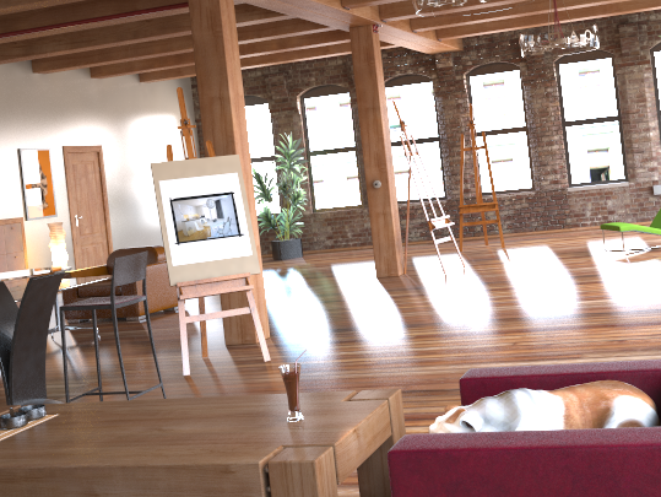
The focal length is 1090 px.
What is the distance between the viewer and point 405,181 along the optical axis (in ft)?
59.9

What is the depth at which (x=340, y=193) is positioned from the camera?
18678 mm

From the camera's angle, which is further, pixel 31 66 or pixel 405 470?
pixel 31 66

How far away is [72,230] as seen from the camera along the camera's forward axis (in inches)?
604

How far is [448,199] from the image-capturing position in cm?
1797

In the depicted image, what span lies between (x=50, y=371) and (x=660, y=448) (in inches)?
274

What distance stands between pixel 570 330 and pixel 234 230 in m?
2.62

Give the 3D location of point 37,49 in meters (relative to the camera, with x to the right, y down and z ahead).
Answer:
(-3.51, -2.38, 12.92)

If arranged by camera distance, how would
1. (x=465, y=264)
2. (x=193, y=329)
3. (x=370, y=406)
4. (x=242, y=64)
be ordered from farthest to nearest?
(x=242, y=64) > (x=465, y=264) > (x=193, y=329) > (x=370, y=406)

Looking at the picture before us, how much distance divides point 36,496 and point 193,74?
14.2 metres

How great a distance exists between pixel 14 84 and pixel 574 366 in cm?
1193

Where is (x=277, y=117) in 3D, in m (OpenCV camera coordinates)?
(-0.91, -2.28, 18.75)

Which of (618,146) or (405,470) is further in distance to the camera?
(618,146)

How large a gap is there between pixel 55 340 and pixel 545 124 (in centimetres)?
933

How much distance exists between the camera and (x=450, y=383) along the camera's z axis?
6.65 meters

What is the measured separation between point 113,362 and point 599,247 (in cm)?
737

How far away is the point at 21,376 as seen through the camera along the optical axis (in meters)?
7.02

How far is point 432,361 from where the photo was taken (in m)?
7.43

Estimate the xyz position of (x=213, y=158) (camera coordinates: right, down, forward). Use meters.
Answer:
(-0.90, -0.69, 8.39)

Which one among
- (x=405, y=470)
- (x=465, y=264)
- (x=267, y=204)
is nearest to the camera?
(x=405, y=470)

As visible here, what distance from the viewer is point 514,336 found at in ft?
26.4

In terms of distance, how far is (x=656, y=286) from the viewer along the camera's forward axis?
32.2ft

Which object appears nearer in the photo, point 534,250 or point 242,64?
point 534,250
